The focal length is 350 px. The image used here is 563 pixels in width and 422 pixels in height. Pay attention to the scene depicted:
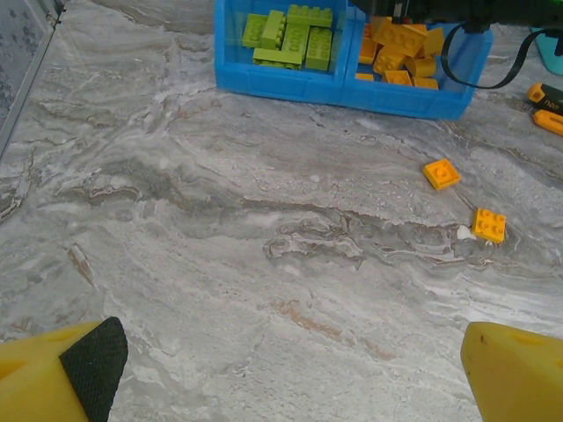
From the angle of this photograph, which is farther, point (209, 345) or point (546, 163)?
point (546, 163)

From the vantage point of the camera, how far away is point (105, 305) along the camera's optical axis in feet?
1.061

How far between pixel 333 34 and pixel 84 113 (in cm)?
35.4

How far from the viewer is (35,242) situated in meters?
0.347

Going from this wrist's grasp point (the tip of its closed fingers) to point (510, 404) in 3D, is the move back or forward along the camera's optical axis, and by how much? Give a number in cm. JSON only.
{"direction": "back", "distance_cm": 1.9}

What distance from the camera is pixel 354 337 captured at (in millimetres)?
325

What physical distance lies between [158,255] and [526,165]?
456 mm

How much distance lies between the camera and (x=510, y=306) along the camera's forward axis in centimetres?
34.9

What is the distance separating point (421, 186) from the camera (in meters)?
0.411

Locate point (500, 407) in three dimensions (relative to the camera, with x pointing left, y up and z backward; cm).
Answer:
(-4.8, -4.4, -7.7)

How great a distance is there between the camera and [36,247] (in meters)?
0.345

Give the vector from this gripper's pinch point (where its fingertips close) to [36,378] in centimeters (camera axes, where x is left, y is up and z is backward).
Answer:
(4.7, 0.4, 3.0)

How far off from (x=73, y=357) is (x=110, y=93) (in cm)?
45.5

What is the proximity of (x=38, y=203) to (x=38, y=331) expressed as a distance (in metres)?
0.138

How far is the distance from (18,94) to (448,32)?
0.562m

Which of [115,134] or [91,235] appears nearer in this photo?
[91,235]

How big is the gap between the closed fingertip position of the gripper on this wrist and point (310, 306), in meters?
0.251

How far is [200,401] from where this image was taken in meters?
0.292

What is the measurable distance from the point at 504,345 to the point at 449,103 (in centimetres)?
39.8

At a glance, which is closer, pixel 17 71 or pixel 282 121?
pixel 282 121

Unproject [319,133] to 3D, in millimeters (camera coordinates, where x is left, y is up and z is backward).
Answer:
(-43, 99, -438)

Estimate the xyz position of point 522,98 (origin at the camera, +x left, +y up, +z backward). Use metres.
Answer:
(-0.343, 0.163, -0.494)

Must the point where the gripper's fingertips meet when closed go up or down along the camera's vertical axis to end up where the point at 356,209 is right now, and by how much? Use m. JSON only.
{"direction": "up", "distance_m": 0.037}

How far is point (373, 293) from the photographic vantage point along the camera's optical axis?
0.346m

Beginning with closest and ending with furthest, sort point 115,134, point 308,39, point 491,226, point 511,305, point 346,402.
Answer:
point 346,402 < point 511,305 < point 491,226 < point 115,134 < point 308,39

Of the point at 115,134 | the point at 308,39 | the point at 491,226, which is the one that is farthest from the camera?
the point at 308,39

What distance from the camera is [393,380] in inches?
12.21
